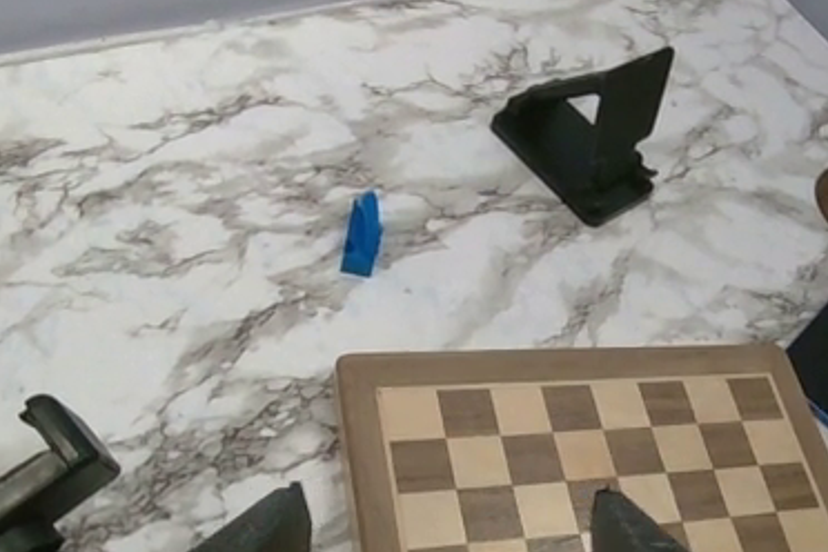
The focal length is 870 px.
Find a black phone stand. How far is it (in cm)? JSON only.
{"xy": [586, 163], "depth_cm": 61.8}
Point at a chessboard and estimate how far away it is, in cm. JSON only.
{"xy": [477, 452], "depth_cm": 46.6}
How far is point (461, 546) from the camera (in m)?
0.437
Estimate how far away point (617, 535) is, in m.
0.123
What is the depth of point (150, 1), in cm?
58.6
